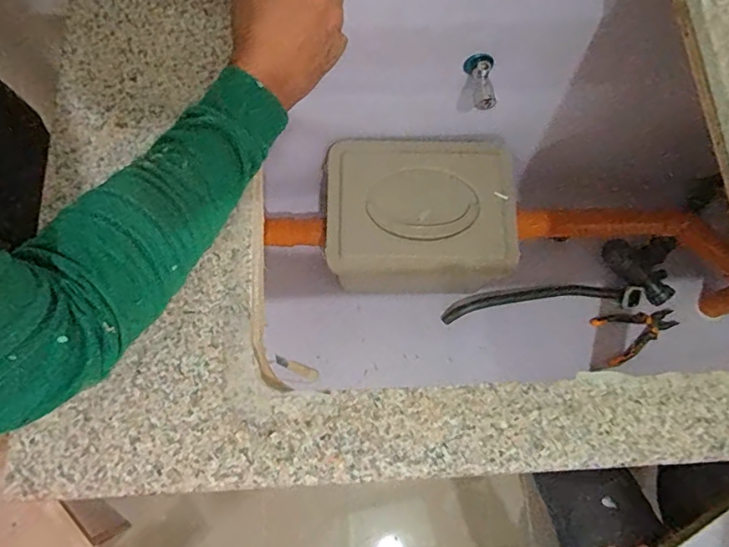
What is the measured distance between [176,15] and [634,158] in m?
0.760

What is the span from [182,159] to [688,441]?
0.429 meters

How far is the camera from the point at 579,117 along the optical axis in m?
0.862

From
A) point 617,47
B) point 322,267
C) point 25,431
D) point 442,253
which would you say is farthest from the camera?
point 322,267

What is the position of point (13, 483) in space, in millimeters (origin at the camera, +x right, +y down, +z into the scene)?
(-251, 151, 361)

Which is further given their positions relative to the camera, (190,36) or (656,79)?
(656,79)

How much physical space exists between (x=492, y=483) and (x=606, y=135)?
2.627ft

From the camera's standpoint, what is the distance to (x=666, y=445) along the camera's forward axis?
14.80 inches

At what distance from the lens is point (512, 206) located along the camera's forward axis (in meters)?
0.929

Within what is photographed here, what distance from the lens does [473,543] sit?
43.84 inches

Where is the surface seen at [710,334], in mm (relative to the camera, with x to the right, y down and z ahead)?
(729, 130, 1065)

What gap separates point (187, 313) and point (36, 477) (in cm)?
15.5

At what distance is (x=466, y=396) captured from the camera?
38.5 cm

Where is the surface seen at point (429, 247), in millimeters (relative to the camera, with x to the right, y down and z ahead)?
(117, -46, 909)

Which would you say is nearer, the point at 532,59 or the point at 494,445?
the point at 494,445

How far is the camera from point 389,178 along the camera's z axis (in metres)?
0.929

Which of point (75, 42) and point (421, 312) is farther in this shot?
point (421, 312)

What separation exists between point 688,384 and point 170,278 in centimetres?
39.9

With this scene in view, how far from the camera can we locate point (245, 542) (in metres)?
1.127

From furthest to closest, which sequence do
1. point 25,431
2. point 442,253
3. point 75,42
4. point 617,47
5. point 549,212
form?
point 549,212 > point 442,253 > point 617,47 > point 75,42 > point 25,431

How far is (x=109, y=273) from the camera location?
326 millimetres

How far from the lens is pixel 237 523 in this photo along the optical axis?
1.147 m

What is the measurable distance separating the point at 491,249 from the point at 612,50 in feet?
1.170
